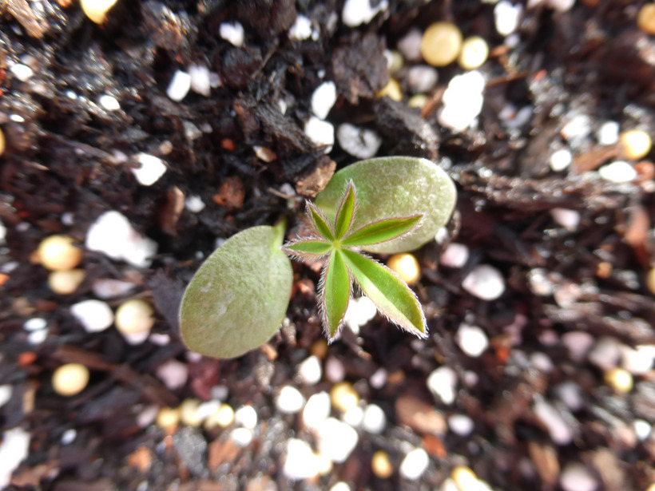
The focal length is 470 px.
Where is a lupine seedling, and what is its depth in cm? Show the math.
Location: (338, 235)
Edges: (182, 334), (453, 185)
Size in the image = √((453 − 182)² + (334 − 185)²) = 309 px
Real size ≈ 3.2 cm
Depth = focal length × real size ÷ size in the image = 470 × 3.2 ÷ 309 = 4.9 cm
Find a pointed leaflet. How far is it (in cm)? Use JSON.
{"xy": [334, 293], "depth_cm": 4.4}
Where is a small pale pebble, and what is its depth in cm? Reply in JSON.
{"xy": [120, 239], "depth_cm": 4.9}
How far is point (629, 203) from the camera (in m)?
0.054
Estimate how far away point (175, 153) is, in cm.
4.8
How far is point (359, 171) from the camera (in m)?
0.050
